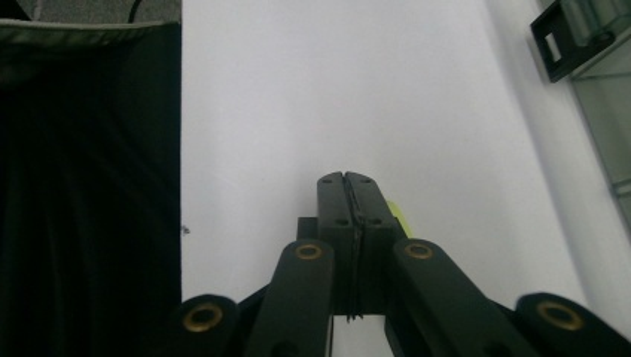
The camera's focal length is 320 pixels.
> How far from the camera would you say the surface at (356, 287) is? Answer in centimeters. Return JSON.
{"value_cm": 7.9}
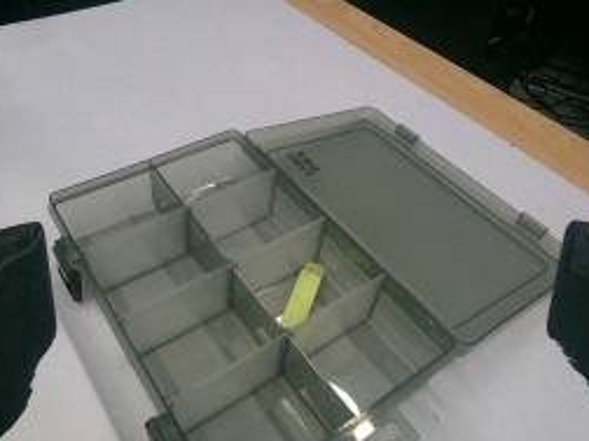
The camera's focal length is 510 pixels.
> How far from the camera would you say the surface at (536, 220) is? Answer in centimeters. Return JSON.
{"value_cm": 35.8}
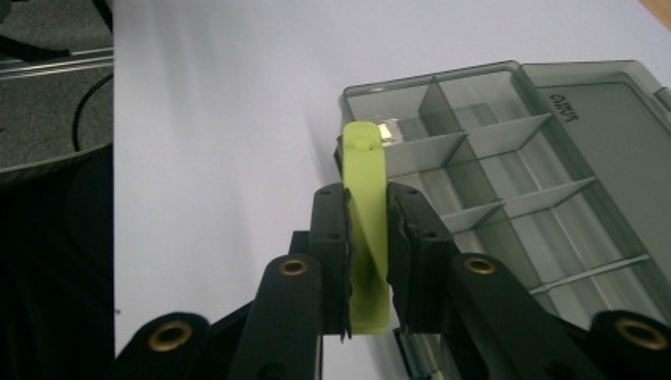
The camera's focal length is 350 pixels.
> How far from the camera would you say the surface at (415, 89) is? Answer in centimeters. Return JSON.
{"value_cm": 23.3}
